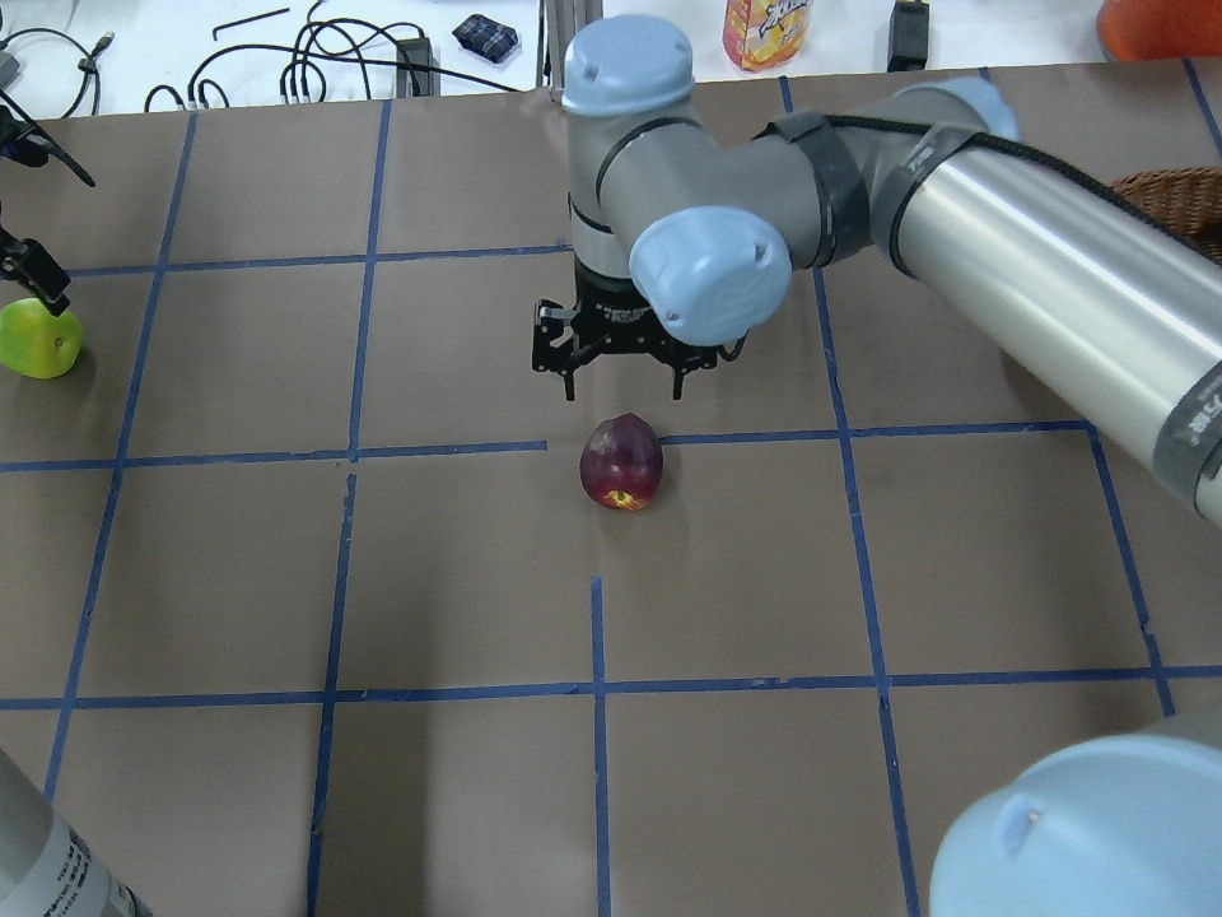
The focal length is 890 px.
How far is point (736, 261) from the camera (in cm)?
44.6
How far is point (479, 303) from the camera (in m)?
0.957
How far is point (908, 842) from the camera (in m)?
0.721
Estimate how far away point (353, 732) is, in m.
0.780
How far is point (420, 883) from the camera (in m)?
0.728
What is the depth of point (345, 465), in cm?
89.5
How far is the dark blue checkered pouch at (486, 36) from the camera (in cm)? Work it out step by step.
Actual size ≈ 8.8 cm
Opposite edges: (458, 21), (513, 52)
Apparent size = √((513 − 458)² + (52 − 21)²) = 63 px
Distance = focal length × actual size ÷ apparent size = 890 × 8.8 ÷ 63 = 124.3 cm
